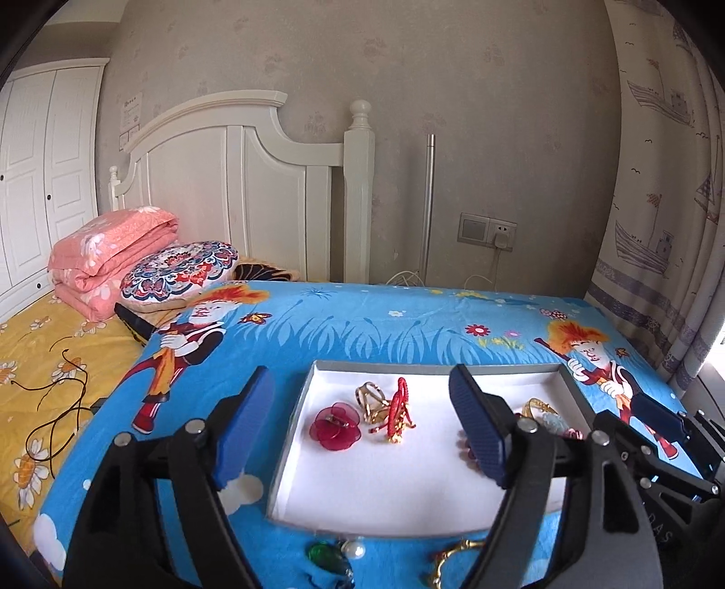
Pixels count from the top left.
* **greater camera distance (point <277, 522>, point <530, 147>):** point <530, 147>
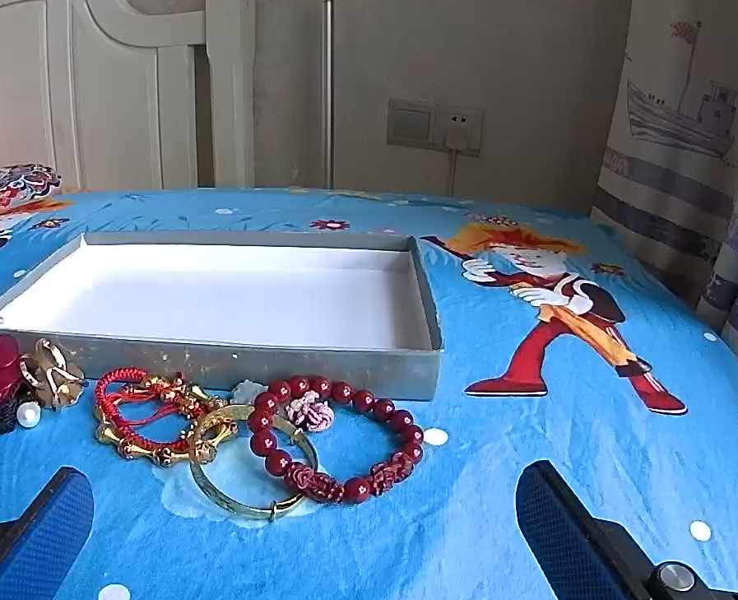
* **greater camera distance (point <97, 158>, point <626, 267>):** point <97, 158>
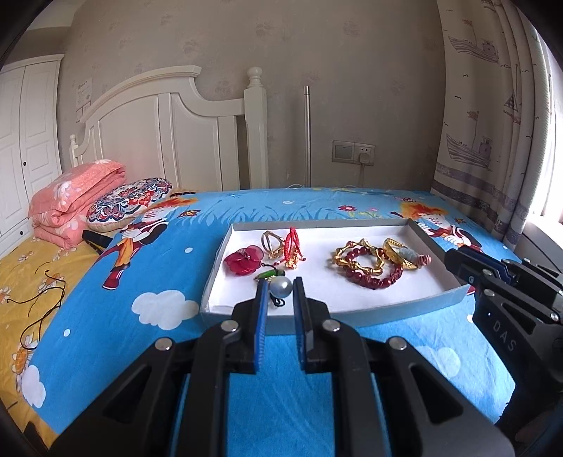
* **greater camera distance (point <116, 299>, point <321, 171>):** point <321, 171>
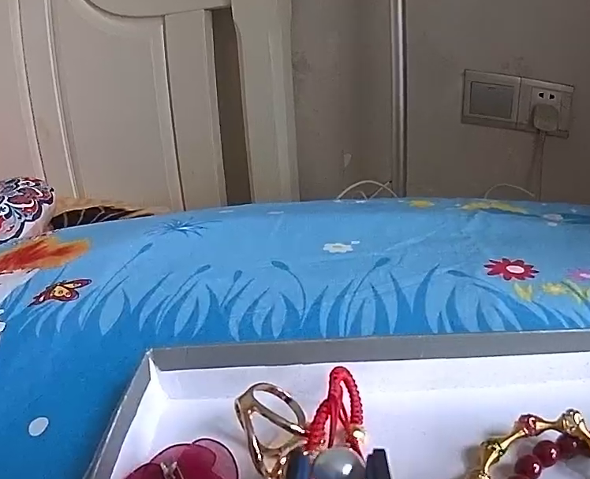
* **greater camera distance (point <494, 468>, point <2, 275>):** point <2, 275>
